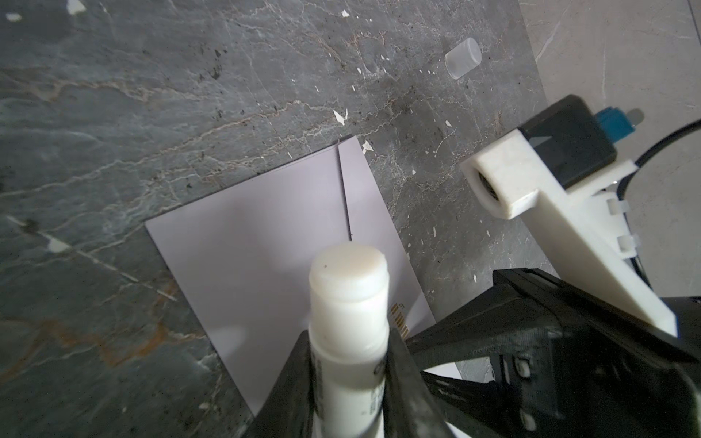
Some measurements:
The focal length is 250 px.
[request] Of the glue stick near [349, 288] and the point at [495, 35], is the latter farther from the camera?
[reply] Yes.
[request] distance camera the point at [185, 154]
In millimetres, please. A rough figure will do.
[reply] 98
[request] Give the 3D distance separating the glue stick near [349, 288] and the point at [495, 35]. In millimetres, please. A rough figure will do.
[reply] 437
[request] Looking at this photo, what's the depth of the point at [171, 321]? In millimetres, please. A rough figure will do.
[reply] 87
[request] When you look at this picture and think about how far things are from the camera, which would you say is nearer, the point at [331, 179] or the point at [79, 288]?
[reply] point at [79, 288]
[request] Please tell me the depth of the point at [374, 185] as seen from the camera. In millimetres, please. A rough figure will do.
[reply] 157
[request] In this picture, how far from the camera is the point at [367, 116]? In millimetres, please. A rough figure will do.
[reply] 164
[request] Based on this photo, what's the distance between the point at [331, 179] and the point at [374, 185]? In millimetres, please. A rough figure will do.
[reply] 32
